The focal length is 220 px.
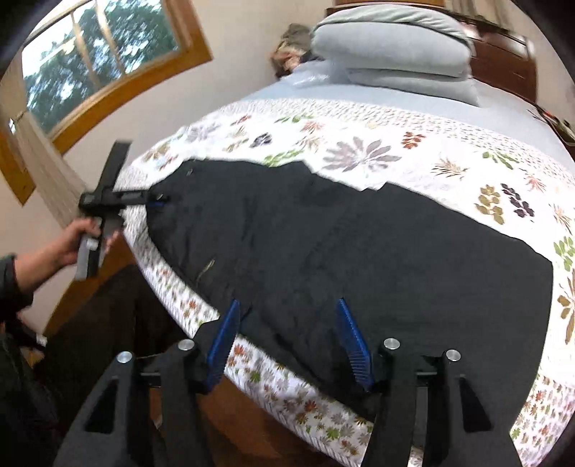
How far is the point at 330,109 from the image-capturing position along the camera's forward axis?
620 millimetres

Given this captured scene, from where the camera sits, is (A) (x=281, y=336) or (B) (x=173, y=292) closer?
(A) (x=281, y=336)

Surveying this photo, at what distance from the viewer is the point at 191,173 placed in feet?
1.329

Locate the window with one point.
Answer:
(90, 61)

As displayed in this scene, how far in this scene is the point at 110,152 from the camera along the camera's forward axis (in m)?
0.214

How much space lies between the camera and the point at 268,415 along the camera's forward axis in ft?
0.576

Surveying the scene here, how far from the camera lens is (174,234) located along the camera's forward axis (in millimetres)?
316

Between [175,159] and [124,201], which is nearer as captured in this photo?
[124,201]

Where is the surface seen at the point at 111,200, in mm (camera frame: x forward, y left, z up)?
(224, 238, 59)

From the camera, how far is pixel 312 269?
22.3cm

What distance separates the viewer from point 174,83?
42.10 inches

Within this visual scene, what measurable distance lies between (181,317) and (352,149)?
45.2 cm

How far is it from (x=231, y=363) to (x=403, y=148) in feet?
1.628

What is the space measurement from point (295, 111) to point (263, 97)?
0.392 metres

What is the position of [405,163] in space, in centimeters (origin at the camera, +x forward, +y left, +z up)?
(35.4, -22.3, 15.2)

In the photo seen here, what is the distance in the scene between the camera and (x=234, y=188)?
33.0cm

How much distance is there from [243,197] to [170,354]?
0.874 ft
